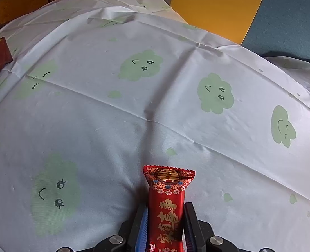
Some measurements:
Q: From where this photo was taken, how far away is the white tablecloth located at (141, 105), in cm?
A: Around 16 centimeters
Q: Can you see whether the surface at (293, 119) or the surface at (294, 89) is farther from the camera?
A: The surface at (294, 89)
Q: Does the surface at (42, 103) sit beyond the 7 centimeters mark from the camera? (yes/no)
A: Yes
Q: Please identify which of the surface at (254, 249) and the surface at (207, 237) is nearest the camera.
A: The surface at (207, 237)
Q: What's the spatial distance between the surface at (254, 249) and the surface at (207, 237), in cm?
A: Around 7 centimeters
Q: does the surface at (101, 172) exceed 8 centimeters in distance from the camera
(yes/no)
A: Yes
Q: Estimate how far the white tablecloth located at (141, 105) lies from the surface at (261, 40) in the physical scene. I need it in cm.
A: Around 75 centimeters
